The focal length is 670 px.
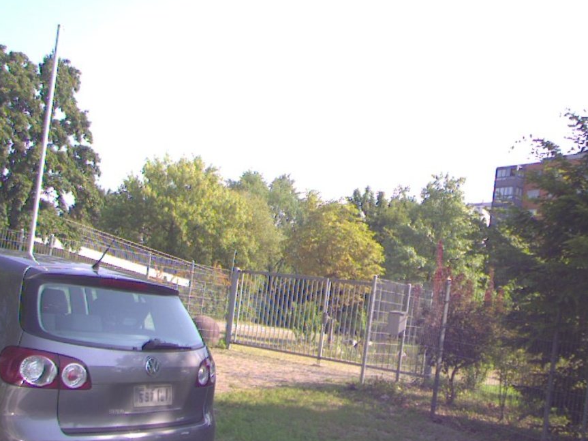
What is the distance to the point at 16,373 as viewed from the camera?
3562mm

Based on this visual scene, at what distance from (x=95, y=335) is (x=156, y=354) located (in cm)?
48

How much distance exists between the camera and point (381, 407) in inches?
406

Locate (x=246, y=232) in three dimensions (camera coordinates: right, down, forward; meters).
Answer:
(-3.74, 1.04, 57.00)

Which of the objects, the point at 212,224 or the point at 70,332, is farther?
the point at 212,224

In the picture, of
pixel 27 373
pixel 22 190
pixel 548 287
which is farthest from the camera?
pixel 22 190

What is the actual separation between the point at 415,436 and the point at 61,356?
17.6ft

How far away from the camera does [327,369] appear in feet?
51.5

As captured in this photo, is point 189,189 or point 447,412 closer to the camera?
point 447,412

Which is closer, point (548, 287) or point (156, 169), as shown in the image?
point (548, 287)

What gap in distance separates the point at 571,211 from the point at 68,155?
31768 mm

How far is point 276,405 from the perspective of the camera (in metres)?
9.15

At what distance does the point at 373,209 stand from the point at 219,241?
12.2m

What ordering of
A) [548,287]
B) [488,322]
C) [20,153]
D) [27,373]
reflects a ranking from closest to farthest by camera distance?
[27,373] → [548,287] → [488,322] → [20,153]

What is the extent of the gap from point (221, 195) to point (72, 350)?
55.8m

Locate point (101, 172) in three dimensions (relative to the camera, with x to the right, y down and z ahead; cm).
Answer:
(-1046, -241, 3958)

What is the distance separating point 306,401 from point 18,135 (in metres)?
31.6

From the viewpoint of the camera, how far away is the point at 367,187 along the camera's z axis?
55.3m

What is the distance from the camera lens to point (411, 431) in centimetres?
828

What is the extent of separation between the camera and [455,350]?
1090 cm

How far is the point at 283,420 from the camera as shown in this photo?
7.67 metres

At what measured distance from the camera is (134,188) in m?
52.5

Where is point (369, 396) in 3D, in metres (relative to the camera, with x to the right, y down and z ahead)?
(1.32, 2.95, 11.45)
